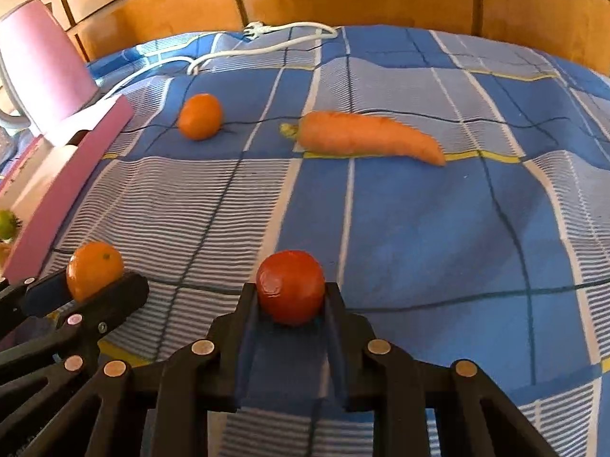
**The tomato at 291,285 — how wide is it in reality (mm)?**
27 mm

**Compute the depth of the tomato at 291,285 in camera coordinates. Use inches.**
4.2 in

